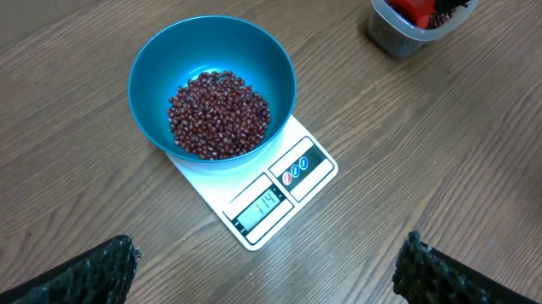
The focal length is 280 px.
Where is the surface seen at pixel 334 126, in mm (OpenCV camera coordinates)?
(88, -35, 386)

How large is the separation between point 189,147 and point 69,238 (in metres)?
0.176

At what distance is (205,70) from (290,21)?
7.03 inches

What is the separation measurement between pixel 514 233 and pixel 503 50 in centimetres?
30.0

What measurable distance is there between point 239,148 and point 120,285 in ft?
0.744

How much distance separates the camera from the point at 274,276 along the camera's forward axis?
0.319m

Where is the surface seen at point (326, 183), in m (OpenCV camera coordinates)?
(0.070, 0.039, 0.345)

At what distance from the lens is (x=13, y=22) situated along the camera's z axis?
0.401 metres

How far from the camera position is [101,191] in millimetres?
334

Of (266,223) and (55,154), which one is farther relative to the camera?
(55,154)

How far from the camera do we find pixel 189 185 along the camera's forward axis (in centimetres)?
34.5

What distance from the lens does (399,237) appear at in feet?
1.130

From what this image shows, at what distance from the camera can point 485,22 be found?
18.66 inches

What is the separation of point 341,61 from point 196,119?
0.797 feet

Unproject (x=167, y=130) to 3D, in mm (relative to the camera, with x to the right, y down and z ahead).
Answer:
(-117, -25, 313)

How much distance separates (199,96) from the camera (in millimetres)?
328

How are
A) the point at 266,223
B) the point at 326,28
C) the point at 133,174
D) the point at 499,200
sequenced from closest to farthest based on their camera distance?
1. the point at 266,223
2. the point at 133,174
3. the point at 499,200
4. the point at 326,28

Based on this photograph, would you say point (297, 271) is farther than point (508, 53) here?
No

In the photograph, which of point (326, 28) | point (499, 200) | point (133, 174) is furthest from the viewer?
point (326, 28)

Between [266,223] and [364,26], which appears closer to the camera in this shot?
[266,223]

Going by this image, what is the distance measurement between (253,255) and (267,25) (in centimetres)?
33.9

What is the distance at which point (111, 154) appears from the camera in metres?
0.350

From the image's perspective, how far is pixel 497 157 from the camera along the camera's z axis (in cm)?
39.2
